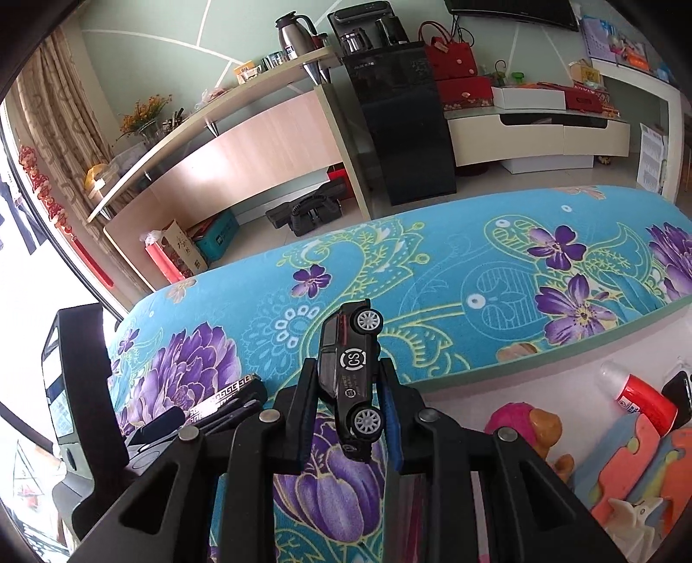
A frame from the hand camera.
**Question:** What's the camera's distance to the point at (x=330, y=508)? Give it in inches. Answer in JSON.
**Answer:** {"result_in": 5.0}

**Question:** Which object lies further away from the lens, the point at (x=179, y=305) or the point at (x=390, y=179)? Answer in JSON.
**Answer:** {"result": "point at (x=390, y=179)"}

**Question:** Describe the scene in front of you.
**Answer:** A dark toy car is in front of a surface covered in blue fabric with purple flowers, with an open container of colourful items at the lower right. Behind it are a pale wooden shelf, a tall black cabinet and a white drawer unit holding red bags and boxes. A patterned curtain hangs by a bright area on the left.

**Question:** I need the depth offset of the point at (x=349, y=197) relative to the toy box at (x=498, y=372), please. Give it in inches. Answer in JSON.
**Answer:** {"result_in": 43.7}

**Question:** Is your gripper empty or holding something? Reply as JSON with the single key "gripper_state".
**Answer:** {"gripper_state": "holding something"}

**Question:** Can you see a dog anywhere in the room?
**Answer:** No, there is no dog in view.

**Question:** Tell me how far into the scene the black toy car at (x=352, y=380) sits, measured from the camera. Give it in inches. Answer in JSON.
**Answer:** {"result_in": 3.8}

